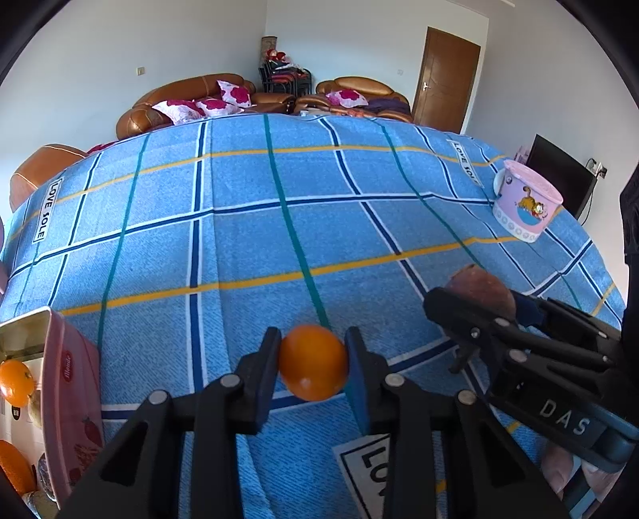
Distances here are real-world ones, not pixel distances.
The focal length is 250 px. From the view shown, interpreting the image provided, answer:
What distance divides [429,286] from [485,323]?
86 millimetres

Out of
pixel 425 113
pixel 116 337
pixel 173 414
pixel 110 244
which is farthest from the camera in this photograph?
pixel 425 113

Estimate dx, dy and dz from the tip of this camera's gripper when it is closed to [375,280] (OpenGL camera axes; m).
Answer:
(0.045, 0.029, -0.039)

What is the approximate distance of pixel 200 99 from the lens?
1871mm

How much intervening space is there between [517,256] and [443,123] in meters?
4.209

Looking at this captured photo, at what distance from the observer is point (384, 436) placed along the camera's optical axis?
0.329 ft

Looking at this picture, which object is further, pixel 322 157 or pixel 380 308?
pixel 322 157

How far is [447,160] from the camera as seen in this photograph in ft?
0.980

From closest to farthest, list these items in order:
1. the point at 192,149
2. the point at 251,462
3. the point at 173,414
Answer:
1. the point at 173,414
2. the point at 251,462
3. the point at 192,149

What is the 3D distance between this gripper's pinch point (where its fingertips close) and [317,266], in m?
0.058

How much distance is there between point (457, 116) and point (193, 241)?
14.667ft

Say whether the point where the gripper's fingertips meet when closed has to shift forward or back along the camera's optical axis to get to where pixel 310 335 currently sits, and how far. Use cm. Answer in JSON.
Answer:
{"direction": "back", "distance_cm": 2.2}

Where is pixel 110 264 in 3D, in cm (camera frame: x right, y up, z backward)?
(-17.0, 0.7, -15.3)

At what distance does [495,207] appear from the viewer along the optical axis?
26.8cm

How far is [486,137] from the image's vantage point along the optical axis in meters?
2.470

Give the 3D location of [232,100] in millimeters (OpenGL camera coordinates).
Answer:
(-883, 1902, -2103)

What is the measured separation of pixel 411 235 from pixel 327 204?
0.270 feet

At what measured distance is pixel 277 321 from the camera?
142 millimetres

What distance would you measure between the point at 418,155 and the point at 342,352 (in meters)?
0.290

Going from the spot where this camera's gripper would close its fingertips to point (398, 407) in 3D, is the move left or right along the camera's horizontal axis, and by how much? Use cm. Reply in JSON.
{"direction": "right", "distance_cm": 2.7}

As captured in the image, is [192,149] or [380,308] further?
[192,149]

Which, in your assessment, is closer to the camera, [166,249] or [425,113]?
[166,249]

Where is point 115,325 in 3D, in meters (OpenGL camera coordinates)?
(-0.134, -0.036, -0.123)

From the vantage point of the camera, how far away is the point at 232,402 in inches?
2.76

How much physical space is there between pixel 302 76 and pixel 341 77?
59.5 centimetres

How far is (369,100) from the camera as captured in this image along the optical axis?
103.29 inches

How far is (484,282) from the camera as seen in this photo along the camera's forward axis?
10.9 centimetres
